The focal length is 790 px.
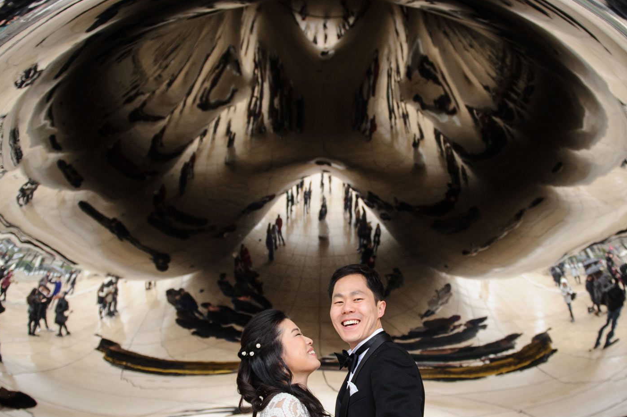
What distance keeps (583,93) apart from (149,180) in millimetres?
2646

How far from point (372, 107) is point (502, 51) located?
1.00 meters

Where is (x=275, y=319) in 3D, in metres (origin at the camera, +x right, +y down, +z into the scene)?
(-0.11, 0.33, 2.35)

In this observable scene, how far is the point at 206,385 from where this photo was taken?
17.6ft

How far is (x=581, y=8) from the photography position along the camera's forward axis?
3.19 meters

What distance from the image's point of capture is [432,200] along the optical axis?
5.16 m

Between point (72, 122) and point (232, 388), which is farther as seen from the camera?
point (232, 388)

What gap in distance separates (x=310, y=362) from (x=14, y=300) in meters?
2.88

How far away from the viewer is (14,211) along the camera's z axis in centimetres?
438

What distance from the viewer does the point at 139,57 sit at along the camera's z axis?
458 cm

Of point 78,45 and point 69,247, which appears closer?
point 78,45

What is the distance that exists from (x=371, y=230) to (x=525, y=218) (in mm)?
1076

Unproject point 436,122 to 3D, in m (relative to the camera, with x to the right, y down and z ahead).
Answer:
(0.79, -0.55, 5.05)

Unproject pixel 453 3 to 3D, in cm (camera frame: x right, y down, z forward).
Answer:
(68, -100, 385)

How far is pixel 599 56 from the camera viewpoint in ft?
11.9

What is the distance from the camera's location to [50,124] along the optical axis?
14.2 feet

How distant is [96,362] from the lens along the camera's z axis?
4948 mm

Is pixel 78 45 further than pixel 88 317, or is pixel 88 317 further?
pixel 88 317

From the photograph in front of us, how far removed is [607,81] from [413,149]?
156cm

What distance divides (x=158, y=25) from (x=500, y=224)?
2.41 m

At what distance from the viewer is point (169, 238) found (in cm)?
515
